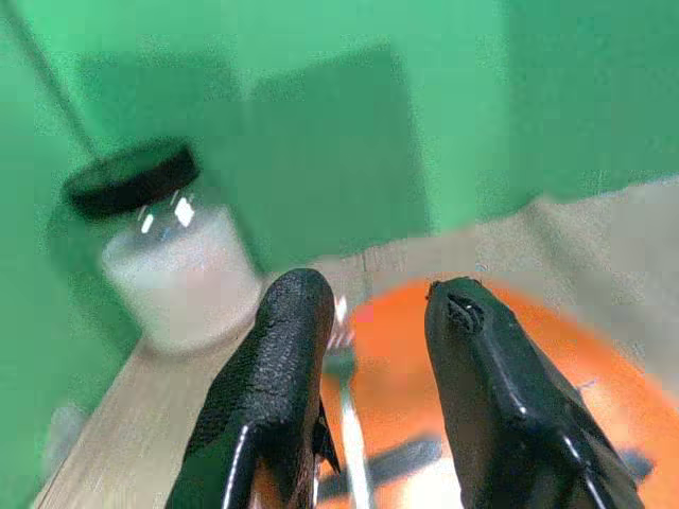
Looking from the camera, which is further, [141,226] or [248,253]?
[248,253]

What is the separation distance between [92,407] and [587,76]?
43.9cm

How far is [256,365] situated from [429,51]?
0.302m

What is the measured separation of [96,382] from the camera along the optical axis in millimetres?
324

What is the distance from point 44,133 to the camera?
1.042ft

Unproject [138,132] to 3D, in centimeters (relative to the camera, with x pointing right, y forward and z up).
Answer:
(-15.9, 33.6, 9.5)

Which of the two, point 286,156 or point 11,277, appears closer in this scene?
point 11,277

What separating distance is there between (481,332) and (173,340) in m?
0.289

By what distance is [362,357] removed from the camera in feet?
0.961

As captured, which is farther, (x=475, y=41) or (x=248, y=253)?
(x=248, y=253)

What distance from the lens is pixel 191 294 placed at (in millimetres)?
304

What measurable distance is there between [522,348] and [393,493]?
18.7cm

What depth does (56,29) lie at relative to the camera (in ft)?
0.976

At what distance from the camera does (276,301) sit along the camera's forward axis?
0.080 meters

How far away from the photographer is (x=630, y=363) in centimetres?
22.9

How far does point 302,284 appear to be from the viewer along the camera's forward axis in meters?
0.086

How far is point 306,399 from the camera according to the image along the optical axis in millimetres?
62

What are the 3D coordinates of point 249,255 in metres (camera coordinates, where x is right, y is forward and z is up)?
(-0.085, 0.395, -0.002)

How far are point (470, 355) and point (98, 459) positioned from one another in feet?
1.012

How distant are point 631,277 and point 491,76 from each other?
0.174m

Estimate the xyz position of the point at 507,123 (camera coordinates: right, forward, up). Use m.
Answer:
(0.128, 0.335, 0.101)
